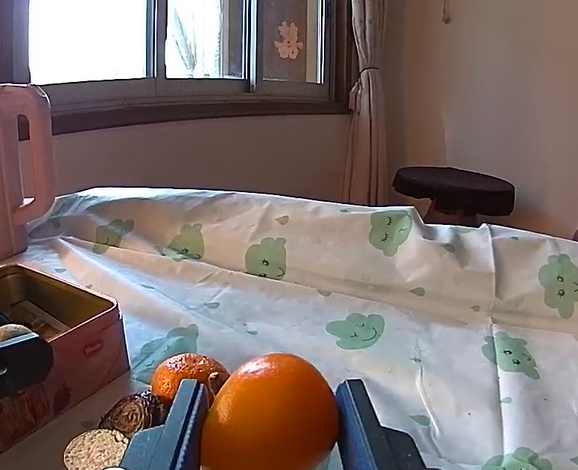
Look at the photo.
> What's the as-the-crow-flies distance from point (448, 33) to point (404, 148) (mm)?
740 mm
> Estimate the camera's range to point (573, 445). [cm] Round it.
21 cm
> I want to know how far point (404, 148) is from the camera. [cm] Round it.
261 cm
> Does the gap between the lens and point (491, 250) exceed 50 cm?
no
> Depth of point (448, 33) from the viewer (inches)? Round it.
90 in
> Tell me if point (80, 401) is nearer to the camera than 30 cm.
yes
